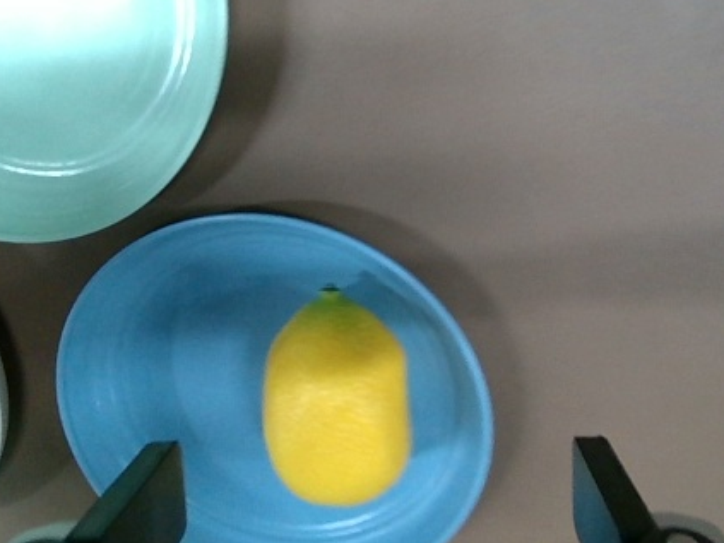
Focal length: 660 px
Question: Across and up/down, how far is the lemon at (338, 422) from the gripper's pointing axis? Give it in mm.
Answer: left by 21, down by 33

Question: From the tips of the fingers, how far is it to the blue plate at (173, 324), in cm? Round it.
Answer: 17

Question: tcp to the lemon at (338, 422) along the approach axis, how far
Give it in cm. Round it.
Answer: 9

